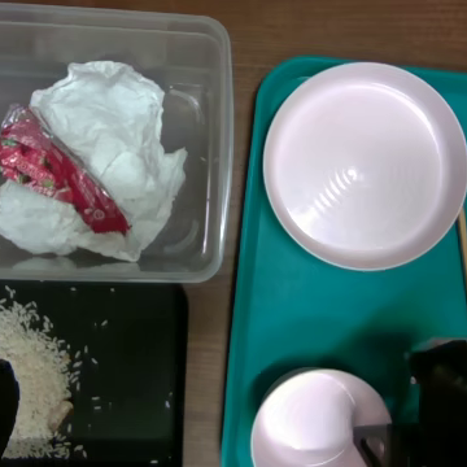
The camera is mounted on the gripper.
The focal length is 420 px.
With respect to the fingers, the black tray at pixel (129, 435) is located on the left.
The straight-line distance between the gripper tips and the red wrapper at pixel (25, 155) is 315 millimetres.
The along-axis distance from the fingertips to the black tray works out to 192 millimetres.
